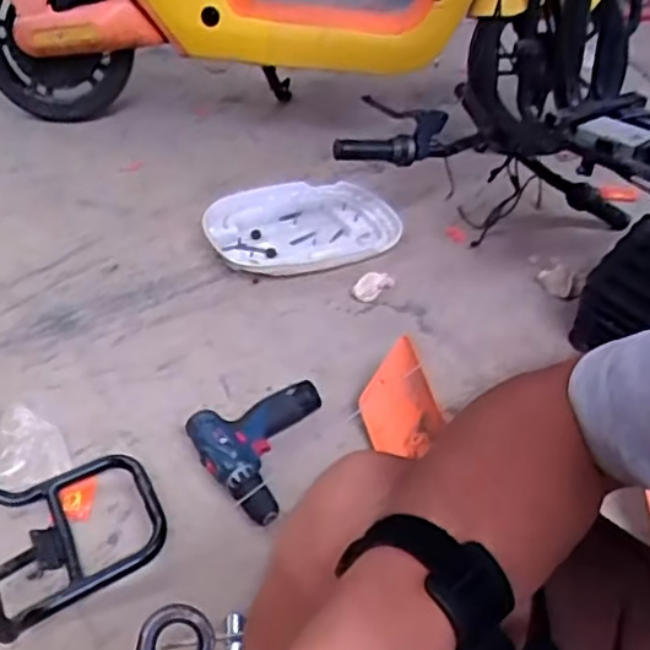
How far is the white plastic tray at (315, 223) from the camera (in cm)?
144.4
